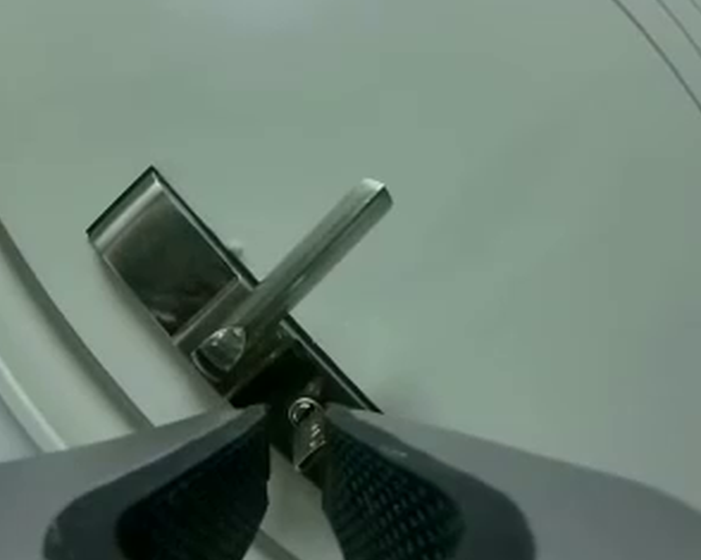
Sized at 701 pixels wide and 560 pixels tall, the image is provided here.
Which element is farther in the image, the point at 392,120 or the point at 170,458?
the point at 392,120

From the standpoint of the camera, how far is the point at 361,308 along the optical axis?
0.241m

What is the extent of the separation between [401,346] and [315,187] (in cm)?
12.2

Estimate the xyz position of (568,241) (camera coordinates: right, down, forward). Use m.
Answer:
(0.166, -0.025, 0.258)

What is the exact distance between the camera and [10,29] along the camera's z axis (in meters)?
0.194

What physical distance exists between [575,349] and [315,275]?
217 mm

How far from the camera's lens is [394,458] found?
3.16 inches

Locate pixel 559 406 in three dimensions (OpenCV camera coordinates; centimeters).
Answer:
(16.1, 9.9, 26.3)

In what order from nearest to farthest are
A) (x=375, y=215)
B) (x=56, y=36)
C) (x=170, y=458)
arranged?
(x=170, y=458), (x=375, y=215), (x=56, y=36)

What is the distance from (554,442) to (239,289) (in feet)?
0.865

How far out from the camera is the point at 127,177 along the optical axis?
8.65 inches

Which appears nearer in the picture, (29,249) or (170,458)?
(170,458)

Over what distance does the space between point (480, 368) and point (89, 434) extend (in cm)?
30.3

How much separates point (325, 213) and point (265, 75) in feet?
0.364

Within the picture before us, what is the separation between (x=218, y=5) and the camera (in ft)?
0.723

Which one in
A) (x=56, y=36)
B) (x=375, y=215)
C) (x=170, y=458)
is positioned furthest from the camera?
(x=56, y=36)

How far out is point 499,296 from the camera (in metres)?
0.253

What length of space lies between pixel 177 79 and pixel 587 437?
1.392 ft

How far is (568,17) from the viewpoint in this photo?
254 mm

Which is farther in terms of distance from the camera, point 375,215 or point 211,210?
point 211,210

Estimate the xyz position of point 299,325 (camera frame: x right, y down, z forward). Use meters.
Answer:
(-0.033, 0.030, 0.234)

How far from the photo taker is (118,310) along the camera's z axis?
0.224 meters

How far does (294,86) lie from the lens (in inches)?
9.07
